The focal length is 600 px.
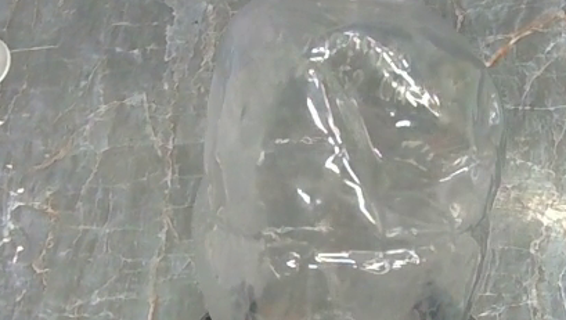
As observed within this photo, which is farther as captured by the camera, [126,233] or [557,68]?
[126,233]

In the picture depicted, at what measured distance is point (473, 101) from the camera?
89 mm

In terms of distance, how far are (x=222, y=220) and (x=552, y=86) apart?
0.762 ft

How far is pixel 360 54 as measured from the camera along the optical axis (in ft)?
0.282

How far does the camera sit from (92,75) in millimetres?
342

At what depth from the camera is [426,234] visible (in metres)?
0.083

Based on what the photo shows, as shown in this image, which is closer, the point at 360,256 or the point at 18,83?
the point at 360,256

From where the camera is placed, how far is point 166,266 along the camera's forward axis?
0.995 ft

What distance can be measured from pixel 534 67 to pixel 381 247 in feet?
0.754

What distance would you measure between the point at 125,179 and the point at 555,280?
21.8cm

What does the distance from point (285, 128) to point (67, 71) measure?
0.946 feet

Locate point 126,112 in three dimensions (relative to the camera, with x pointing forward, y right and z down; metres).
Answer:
(0.330, -0.081, -0.024)

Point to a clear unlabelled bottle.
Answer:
[349, 211]

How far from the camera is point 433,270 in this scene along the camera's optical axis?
8.3 centimetres

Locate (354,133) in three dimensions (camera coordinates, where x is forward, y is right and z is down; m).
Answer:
(0.085, 0.010, -0.004)

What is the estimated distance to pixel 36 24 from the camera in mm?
360

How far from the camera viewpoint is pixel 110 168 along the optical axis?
32.5 cm
